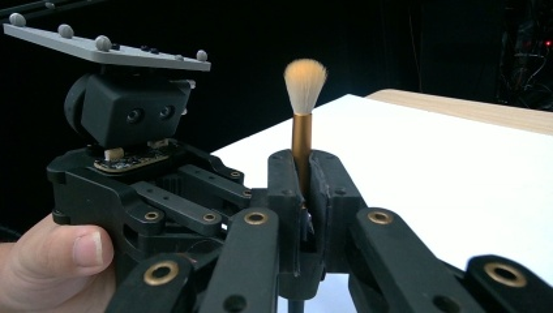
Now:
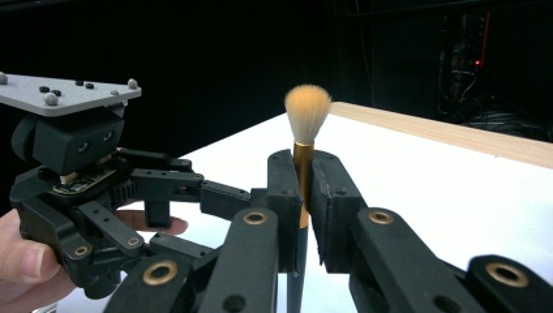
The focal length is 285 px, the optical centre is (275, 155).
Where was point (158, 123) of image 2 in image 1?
[199, 115]
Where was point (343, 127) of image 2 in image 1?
[399, 114]
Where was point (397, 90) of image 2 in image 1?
[449, 78]
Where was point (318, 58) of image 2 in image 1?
[361, 45]
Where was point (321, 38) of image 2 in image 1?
[364, 24]
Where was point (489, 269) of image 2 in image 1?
on the gripper
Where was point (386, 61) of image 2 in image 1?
[437, 46]
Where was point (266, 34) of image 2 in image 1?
[307, 22]
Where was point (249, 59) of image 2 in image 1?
[289, 49]
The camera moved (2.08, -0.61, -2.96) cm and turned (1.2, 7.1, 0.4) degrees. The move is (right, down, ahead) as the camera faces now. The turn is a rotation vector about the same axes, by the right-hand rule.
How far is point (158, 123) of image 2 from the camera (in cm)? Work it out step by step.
Match in image 1: (199, 115)
Lens distortion: small
Corrected for the turn = (199, 115) rotated by (-1.2, -7.1, -0.4) degrees = (160, 120)
Parallax in y = 120 - 123 = -3 px, too small to triangulate
Depth by eye ≈ 113.4 cm
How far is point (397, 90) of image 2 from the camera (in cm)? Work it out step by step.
Match in image 1: (449, 78)
Lens distortion: small
Corrected for the turn = (449, 78) rotated by (-1.2, -7.1, -0.4) degrees = (402, 88)
Parallax in x = 402 - 397 = 5 px, too small to triangulate
Depth by eye ≈ 155.7 cm
